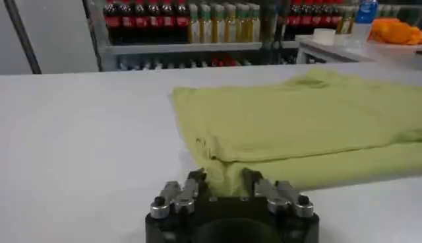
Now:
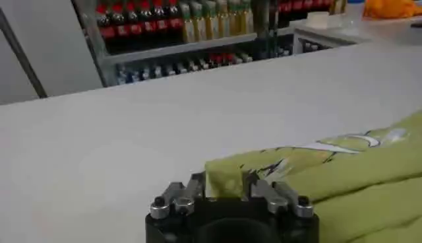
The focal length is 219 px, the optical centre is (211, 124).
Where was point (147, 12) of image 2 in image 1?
[154, 7]
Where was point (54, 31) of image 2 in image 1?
[59, 15]
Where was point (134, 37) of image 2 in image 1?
[138, 30]
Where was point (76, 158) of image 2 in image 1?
[48, 138]
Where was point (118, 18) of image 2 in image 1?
[124, 9]
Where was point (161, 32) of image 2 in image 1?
[166, 29]
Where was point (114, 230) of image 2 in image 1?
[68, 219]
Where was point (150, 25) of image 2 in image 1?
[155, 20]
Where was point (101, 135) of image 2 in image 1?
[81, 118]
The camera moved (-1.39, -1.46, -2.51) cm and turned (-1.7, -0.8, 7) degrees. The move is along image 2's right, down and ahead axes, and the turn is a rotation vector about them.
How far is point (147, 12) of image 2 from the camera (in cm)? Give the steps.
In image 1: (154, 7)
Lens distortion: small
Corrected for the turn = (154, 7) rotated by (1.7, 0.8, -7) degrees = (142, 7)
Shift in x = 142 - 147 = -5 px, too small to triangulate
Depth: about 115.4 cm
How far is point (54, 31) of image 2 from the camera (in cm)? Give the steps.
In image 1: (59, 15)
Lens distortion: small
Corrected for the turn = (59, 15) rotated by (1.7, 0.8, -7) degrees = (49, 27)
Shift in x = 49 - 54 = -5 px, too small to triangulate
Depth: about 154.5 cm
